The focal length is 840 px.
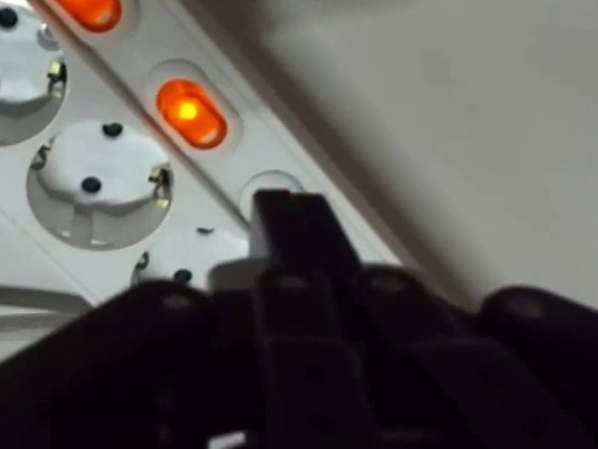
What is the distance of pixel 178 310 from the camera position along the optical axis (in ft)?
0.387

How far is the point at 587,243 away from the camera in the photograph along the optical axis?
301 millimetres

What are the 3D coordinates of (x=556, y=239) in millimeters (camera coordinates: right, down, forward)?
(83, 4, 298)

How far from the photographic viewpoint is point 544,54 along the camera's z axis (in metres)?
0.261

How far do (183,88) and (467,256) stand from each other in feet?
0.428

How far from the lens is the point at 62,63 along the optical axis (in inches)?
8.27

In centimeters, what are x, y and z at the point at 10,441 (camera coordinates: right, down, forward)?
(-3.1, 2.4, 9.0)

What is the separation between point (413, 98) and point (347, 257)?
0.415 feet

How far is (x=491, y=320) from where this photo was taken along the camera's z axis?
13.0 centimetres

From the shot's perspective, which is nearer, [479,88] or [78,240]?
[78,240]

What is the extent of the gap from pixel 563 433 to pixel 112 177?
15.6 centimetres

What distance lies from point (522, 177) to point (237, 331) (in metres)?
0.178

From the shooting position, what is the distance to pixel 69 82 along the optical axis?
0.653ft

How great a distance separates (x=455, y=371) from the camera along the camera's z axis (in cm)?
10.5

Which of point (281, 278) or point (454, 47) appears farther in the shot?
point (454, 47)

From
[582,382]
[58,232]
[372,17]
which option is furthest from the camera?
[372,17]

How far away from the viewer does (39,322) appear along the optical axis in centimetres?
27.1

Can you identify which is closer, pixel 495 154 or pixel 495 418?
pixel 495 418

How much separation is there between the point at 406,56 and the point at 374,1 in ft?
0.066

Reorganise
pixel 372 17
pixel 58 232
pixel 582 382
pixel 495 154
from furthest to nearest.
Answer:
pixel 495 154 > pixel 372 17 > pixel 58 232 > pixel 582 382

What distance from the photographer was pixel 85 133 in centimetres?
21.4

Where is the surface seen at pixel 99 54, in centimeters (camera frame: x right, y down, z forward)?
(-4.8, -4.1, 19.7)
